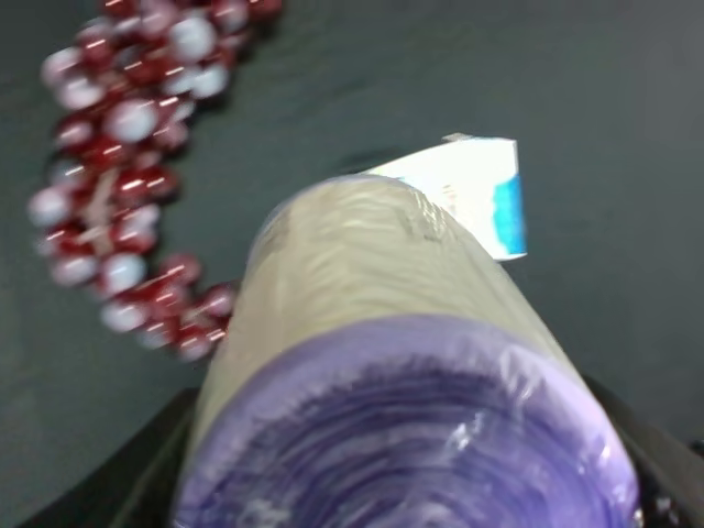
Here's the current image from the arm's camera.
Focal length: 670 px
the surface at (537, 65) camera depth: 21 in
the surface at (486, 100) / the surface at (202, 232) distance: 10 in
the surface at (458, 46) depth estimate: 19 in
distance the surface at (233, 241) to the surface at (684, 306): 16 in
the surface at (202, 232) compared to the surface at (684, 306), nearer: the surface at (202, 232)
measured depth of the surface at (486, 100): 20 in
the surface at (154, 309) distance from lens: 13 in
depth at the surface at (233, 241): 15 in
